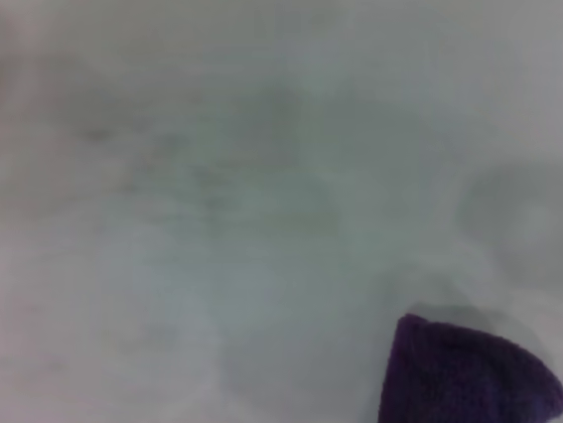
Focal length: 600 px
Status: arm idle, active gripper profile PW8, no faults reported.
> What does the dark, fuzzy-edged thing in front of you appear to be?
It appears to be a piece of cloth.
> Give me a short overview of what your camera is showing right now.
I see a pale, greyish surface with faint, blurry darker patches. A dark purple, fuzzy-edged piece of what looks like cloth sticks into view at the bottom right.
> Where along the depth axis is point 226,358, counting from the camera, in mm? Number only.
244
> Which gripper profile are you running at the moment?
Profile PW8
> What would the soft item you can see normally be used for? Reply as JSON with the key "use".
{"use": "wiping or drying things"}
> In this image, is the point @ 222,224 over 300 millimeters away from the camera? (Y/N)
N.
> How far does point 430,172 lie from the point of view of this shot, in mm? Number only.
256
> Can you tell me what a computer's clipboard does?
It temporarily holds copied or cut content so that it can be pasted elsewhere.
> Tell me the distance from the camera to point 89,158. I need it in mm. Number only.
252
